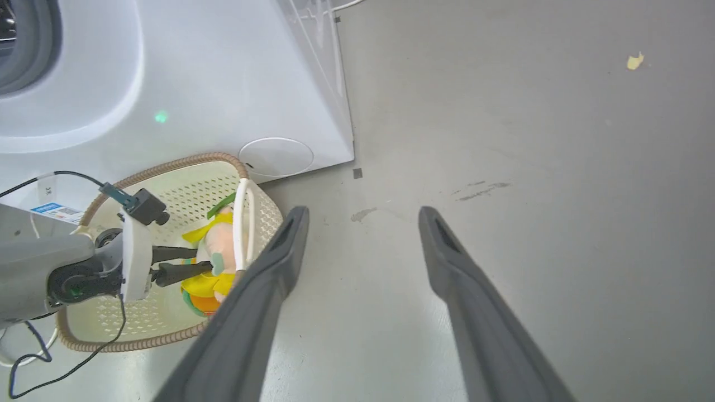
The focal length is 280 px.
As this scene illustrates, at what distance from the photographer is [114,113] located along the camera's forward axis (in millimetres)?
319

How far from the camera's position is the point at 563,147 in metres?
0.418

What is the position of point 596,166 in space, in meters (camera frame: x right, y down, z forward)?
(0.361, -0.048, 0.394)

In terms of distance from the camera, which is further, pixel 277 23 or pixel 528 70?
pixel 528 70

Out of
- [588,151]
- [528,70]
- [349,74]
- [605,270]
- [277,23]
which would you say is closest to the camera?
[277,23]

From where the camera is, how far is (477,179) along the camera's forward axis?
43.5 cm

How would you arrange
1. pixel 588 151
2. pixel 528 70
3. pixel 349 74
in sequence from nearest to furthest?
pixel 588 151, pixel 528 70, pixel 349 74

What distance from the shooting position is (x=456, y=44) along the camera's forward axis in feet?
1.798

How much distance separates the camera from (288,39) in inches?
10.09

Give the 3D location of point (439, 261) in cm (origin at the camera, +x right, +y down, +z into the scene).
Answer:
(2.7, 2.0, 8.6)

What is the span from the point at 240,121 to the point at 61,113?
0.216 meters

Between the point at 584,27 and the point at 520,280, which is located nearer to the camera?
the point at 520,280

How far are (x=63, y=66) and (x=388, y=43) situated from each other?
544mm

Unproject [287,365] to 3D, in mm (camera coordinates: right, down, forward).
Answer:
(-99, 248, 400)

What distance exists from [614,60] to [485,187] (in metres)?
0.331

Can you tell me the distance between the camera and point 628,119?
1.331 feet

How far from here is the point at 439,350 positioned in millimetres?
356

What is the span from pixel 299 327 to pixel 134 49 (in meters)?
0.401

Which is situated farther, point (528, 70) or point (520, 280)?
point (528, 70)

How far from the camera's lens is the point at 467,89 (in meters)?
0.503

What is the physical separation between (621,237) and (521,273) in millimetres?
142

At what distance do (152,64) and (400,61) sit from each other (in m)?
0.457

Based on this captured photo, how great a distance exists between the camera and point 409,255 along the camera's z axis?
1.366 feet
